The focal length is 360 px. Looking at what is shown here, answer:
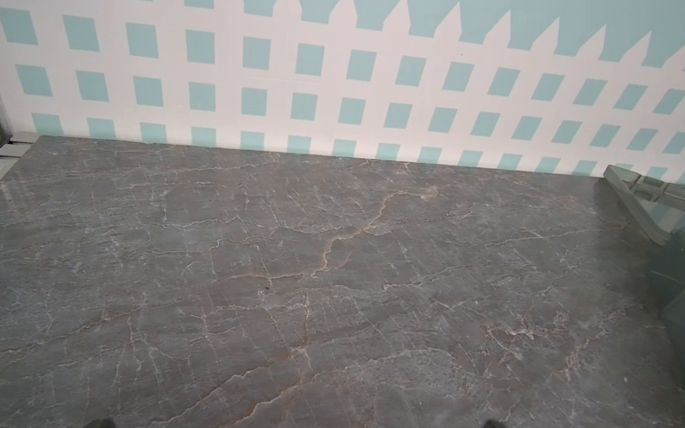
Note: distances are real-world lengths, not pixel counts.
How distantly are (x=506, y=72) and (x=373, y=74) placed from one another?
0.162 meters

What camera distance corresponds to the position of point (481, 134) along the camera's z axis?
51.8cm

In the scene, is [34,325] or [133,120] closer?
[34,325]

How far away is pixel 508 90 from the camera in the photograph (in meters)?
0.489

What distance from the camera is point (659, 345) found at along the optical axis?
0.311 metres

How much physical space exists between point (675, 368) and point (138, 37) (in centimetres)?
54.3

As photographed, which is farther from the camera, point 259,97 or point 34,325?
point 259,97

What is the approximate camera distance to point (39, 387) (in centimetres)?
17.4

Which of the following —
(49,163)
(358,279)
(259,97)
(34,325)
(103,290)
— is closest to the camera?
(34,325)

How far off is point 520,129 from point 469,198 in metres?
0.162

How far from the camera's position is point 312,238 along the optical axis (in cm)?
32.1

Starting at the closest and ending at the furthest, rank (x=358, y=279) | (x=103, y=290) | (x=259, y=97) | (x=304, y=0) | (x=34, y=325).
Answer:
(x=34, y=325)
(x=103, y=290)
(x=358, y=279)
(x=304, y=0)
(x=259, y=97)

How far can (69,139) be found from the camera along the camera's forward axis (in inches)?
14.13

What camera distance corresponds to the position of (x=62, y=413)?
16.7 cm

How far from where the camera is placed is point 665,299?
33.8 centimetres

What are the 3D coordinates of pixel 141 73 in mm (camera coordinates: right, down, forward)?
(-225, -147, 383)

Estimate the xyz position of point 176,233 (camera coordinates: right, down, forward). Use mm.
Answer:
(-141, 16, 288)

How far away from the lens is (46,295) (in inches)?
8.48

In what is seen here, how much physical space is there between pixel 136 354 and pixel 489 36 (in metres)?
0.463

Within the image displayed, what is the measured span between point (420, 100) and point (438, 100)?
0.89 inches

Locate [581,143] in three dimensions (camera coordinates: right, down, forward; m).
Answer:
(0.326, -0.088, 0.559)

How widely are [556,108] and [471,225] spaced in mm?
236

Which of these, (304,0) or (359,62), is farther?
(359,62)
